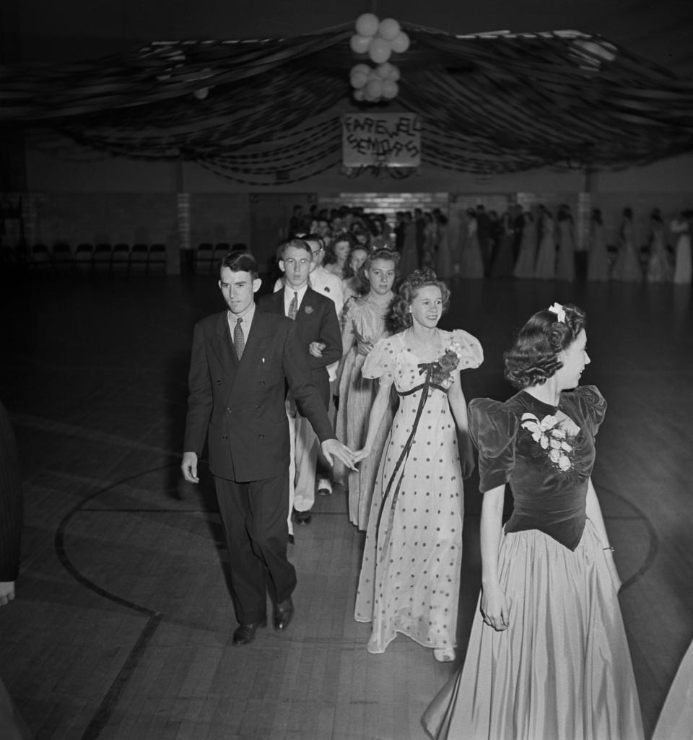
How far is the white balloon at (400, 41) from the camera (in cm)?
996.1
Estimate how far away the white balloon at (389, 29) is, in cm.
982.0
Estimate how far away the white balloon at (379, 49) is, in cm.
998.4
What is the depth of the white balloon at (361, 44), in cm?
992.2
